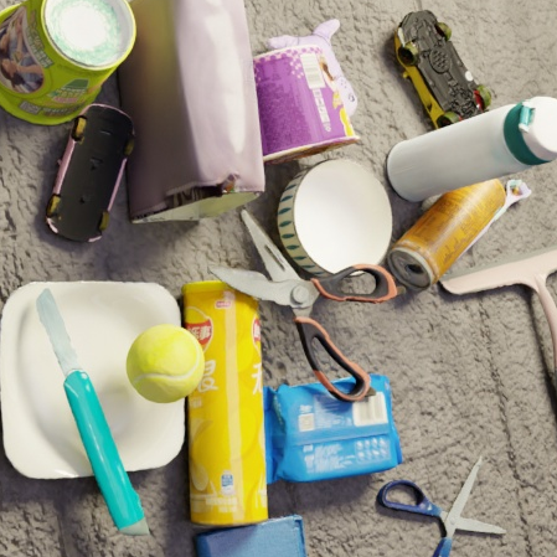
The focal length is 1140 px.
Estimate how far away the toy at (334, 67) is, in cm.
114.8
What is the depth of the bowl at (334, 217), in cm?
110.8
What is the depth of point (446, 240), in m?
1.17
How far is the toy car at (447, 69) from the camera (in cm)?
123.4
